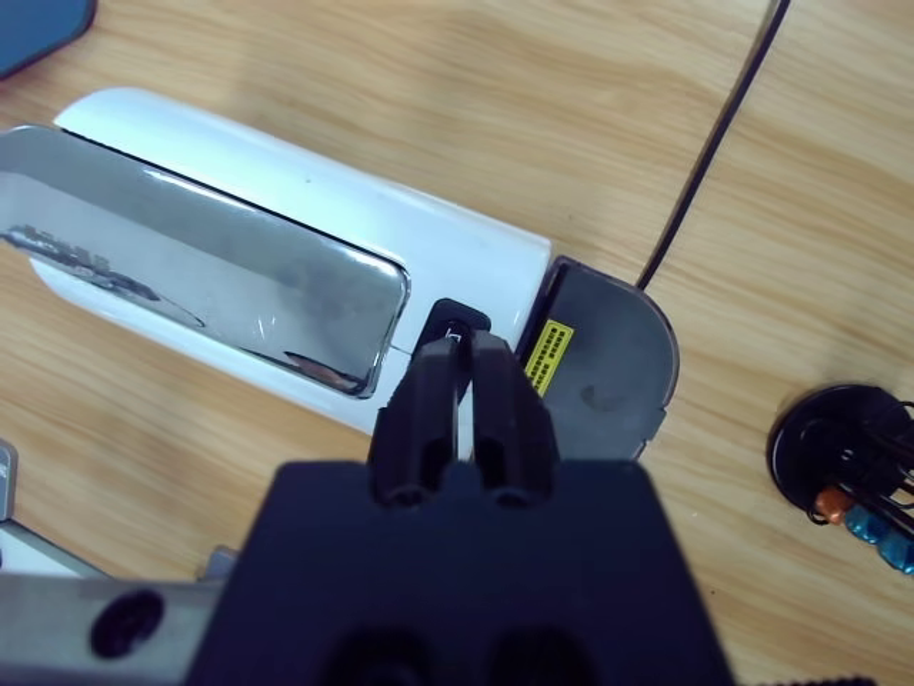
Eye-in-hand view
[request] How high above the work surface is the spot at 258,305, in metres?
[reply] 0.219 metres
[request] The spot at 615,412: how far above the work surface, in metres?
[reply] 0.167 metres
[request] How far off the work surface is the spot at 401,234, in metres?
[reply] 0.210 metres
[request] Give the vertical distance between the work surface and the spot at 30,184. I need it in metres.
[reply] 0.221 metres
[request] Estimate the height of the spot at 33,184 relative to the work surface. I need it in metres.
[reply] 0.221 metres
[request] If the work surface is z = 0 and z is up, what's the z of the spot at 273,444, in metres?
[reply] 0.000 metres
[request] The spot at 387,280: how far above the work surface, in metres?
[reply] 0.219 metres
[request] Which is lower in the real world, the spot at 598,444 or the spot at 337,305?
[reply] The spot at 598,444
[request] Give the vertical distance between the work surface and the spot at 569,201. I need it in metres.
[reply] 0.000 metres
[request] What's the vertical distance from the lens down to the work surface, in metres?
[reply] 0.356 metres
